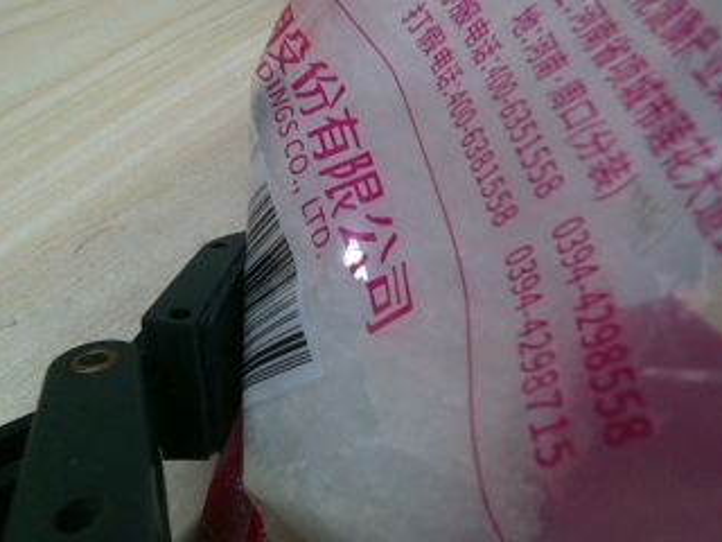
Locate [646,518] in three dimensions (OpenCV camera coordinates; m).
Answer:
(0.026, 0.023, 0.045)

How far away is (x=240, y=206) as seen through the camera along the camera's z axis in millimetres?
125

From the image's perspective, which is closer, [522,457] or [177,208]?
[522,457]

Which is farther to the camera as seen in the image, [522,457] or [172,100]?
[172,100]

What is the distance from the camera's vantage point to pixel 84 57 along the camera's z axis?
0.461 ft

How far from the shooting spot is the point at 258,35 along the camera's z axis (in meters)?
0.16

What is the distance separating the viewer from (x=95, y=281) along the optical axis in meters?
0.11

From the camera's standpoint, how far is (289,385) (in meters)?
0.07

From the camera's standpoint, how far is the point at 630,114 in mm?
50

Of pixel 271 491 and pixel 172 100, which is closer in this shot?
pixel 271 491

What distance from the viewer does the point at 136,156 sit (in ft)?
0.41

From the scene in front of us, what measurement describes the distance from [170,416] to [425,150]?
5.2 cm

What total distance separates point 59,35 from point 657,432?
17.3 cm

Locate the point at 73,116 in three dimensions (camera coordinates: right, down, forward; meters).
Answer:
(-0.076, -0.041, 0.129)

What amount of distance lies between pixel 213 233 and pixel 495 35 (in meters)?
0.08

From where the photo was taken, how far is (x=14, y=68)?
0.13 m

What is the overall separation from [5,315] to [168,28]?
0.328 feet
